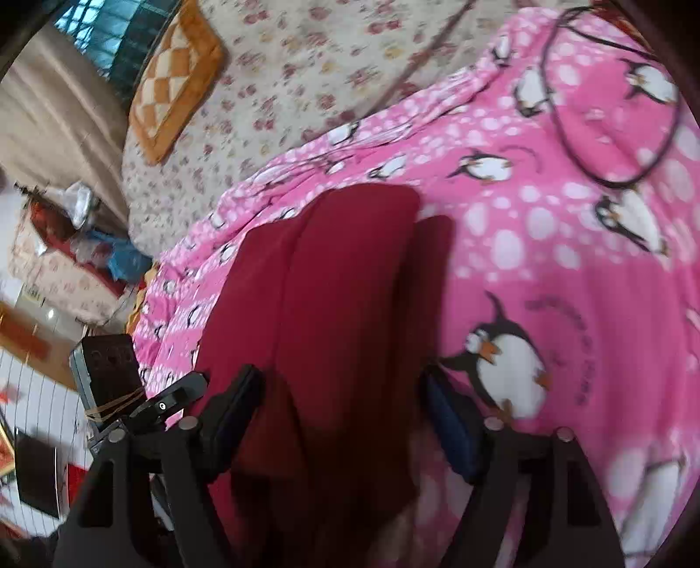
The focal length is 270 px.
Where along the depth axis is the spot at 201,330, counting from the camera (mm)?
368 millimetres from the camera.

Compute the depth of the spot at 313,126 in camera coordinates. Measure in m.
The spot at 313,126 sits about 0.322 metres away.

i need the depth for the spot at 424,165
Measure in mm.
That's 207 millimetres.

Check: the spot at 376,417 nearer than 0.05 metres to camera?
No

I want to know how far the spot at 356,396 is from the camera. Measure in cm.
About 10.0 centimetres from the camera.

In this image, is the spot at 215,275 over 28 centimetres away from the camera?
Yes

